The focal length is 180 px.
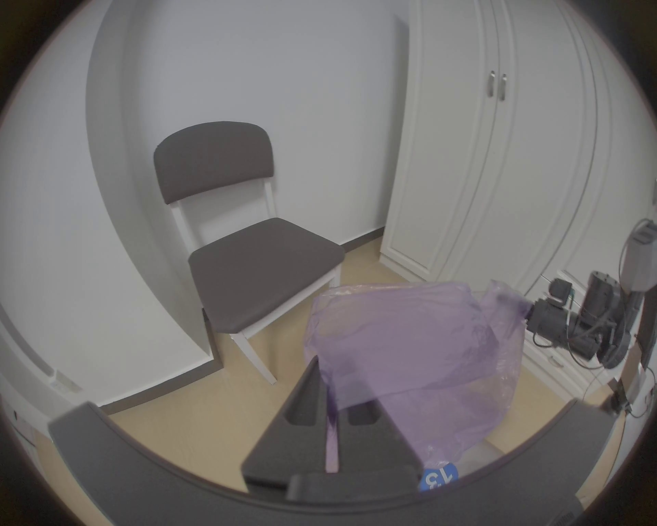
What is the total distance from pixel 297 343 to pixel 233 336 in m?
0.436

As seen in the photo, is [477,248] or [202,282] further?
[477,248]

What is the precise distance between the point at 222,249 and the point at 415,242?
34.99 inches

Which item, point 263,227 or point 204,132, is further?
point 263,227

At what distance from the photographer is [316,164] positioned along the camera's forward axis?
0.745 metres

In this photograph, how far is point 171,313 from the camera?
390mm

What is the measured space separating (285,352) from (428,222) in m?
0.886

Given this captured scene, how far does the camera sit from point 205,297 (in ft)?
1.146

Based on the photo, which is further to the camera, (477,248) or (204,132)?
(477,248)

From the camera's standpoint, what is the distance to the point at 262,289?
0.376 meters

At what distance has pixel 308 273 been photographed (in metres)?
0.426

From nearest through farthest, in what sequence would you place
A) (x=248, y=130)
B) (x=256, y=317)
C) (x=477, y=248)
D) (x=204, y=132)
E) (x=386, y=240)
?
(x=256, y=317) < (x=204, y=132) < (x=248, y=130) < (x=477, y=248) < (x=386, y=240)

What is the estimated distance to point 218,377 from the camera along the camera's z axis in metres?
0.567

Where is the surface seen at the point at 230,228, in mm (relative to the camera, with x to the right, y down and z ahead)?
(-396, -146, 653)

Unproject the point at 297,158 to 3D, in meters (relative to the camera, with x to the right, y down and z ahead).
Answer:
(-0.127, -0.446, 0.675)

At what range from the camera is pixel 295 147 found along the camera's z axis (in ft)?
2.104

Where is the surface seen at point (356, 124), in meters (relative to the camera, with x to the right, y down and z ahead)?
(0.146, -0.706, 0.743)

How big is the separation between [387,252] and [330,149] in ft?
2.217

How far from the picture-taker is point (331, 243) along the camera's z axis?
1.746 feet

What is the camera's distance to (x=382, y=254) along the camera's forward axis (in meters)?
1.130

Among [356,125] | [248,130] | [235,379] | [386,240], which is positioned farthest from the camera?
[386,240]

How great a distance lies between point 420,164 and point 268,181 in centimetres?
66.9

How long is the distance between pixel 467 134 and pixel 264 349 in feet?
3.958
